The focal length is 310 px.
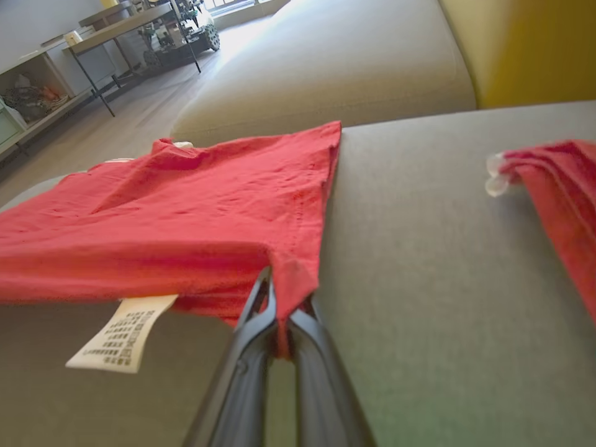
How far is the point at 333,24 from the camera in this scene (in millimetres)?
740

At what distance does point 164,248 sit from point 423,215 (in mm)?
167

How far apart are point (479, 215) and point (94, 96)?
10.587ft

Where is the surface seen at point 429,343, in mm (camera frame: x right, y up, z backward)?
(64, -59, -154)

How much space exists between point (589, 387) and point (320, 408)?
0.137m

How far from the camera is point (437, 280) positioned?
0.176 m

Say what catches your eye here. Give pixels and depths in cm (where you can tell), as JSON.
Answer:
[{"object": "care label", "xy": [123, 334]}, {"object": "garment", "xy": [158, 223], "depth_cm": 20.4}]

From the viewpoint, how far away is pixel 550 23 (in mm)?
335

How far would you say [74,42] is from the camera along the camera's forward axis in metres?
1.871

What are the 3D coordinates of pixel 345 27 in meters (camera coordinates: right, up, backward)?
(0.107, 0.439, -0.689)

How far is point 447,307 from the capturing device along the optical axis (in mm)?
164

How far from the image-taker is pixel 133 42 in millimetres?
2625

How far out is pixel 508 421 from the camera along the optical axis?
0.126 metres

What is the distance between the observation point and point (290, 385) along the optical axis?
15.8 centimetres

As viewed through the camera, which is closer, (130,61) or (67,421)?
(67,421)

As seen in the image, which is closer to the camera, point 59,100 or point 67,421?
point 67,421

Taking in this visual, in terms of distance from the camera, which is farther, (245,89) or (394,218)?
(245,89)

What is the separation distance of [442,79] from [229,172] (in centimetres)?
36.5
